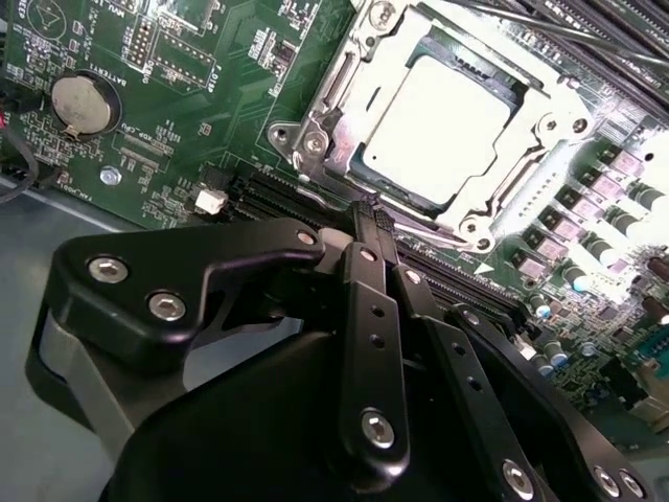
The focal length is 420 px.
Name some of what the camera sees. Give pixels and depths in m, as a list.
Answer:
- socket (313, 137): 0.147 m
- round coin battery (86, 103): 0.142 m
- chip (444, 127): 0.143 m
- thin metal lever (430, 232): 0.170 m

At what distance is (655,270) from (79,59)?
239 millimetres

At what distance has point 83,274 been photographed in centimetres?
7.0

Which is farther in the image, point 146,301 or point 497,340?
point 497,340

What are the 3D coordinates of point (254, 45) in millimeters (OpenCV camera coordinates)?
(-26, -68, 139)

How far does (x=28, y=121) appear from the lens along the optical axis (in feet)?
0.499

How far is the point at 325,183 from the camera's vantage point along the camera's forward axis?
6.30 inches

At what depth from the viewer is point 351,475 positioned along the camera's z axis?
0.199ft

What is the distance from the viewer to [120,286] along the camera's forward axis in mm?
71

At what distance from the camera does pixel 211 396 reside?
2.61 inches

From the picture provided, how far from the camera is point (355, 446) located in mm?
60

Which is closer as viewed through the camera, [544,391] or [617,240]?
[544,391]

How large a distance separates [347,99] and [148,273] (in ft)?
0.302

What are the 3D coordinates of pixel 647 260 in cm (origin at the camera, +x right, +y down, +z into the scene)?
(13.6, 0.6, 17.7)

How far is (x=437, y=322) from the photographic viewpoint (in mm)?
103

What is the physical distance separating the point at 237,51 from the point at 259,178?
0.044 meters

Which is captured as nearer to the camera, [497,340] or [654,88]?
[497,340]
